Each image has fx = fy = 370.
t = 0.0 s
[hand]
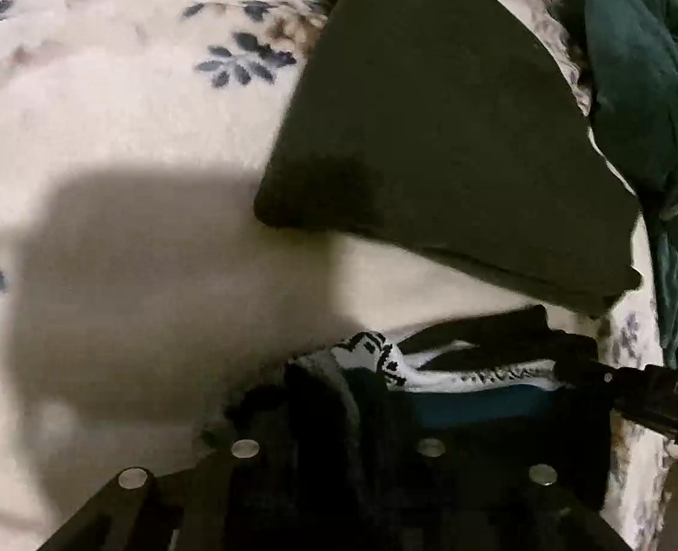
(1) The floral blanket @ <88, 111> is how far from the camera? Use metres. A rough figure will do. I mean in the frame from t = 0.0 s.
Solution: 0.11 meters
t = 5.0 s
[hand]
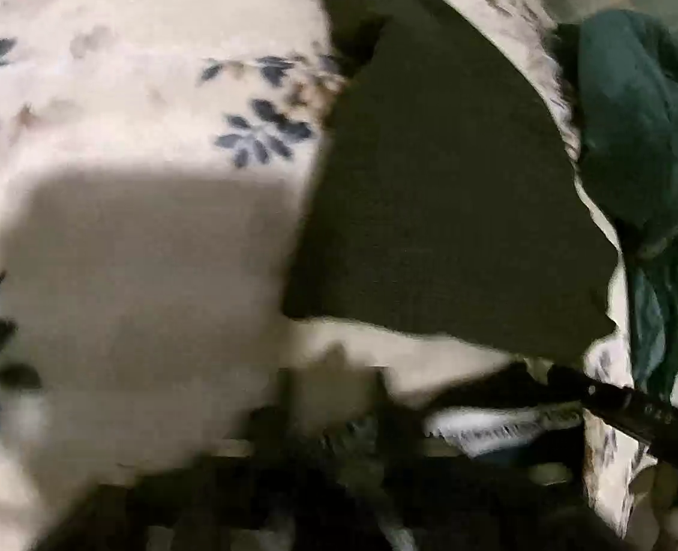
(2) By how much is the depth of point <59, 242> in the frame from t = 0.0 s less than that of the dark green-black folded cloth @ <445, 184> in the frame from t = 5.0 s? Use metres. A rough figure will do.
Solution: 0.08 meters
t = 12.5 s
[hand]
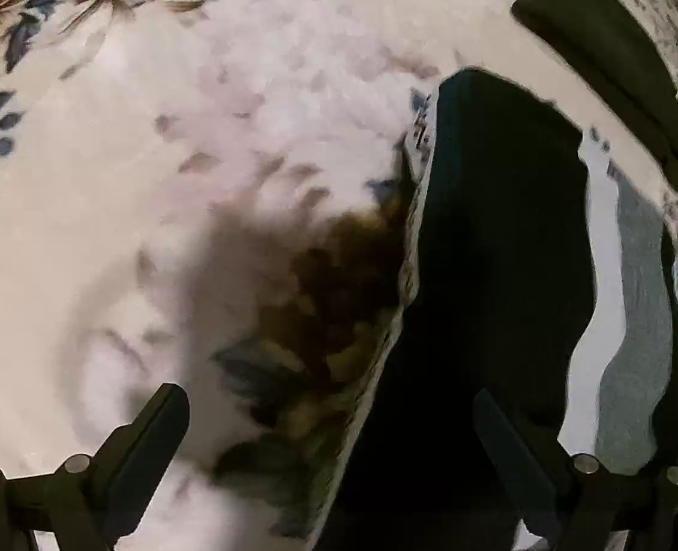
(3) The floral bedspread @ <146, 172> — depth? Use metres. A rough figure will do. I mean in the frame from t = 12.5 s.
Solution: 0.15 meters
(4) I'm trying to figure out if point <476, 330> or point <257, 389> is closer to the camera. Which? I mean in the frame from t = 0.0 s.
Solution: Point <257, 389>
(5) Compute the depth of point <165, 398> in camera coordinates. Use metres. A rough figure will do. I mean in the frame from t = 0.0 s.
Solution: 0.10 meters
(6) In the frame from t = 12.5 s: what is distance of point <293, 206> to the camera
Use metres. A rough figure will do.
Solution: 0.17 meters
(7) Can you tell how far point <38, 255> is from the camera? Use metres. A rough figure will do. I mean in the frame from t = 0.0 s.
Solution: 0.09 meters
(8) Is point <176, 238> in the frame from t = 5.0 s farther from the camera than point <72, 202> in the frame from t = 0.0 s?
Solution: Yes
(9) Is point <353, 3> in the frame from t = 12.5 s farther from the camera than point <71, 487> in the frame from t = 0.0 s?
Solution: Yes
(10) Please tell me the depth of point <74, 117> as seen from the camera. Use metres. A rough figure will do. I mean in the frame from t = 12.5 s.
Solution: 0.14 meters
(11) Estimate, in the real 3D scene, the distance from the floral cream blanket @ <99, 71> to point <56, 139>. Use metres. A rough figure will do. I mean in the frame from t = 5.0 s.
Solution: 0.04 meters
